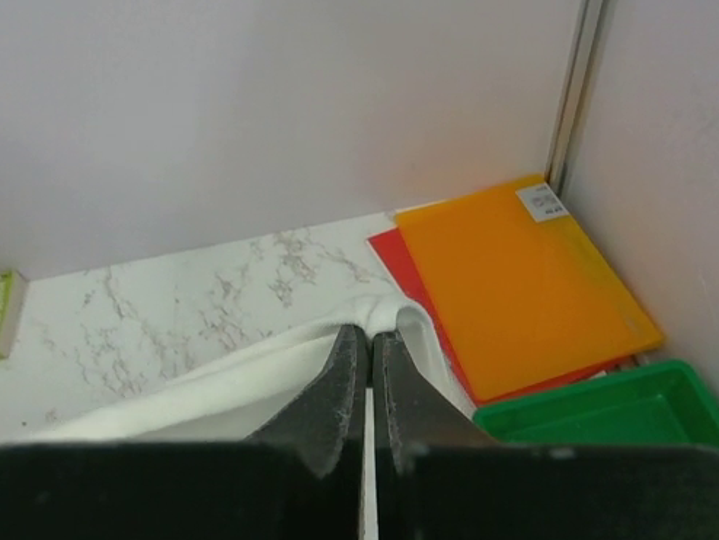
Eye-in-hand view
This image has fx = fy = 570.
If I'm looking through this camera, how far away is the surface at (454,336)? Tell me briefly.
Answer: The depth is 69.6 cm.
Depth to the surface at (146,240), please. Tell me briefly.
Answer: 82.2 cm, roughly.
How far is the surface at (430,274) from me, looking through this camera? Tell me briefly.
Answer: 75.8 cm from the camera.
Need to know how much deeper the surface at (239,271) is than the surface at (106,69). Tell me briefly.
Answer: 20.1 cm farther.
What's the camera depth reading for the surface at (221,201)? Tell me briefly.
Answer: I'd estimate 78.7 cm.
Where along the depth axis is the surface at (578,192), counting from the camera? Tell me briefly.
Answer: It's about 80.2 cm away.
Tell me the distance between the surface at (454,336) and the surface at (106,69). Tell me briefly.
Answer: Around 49.7 cm.
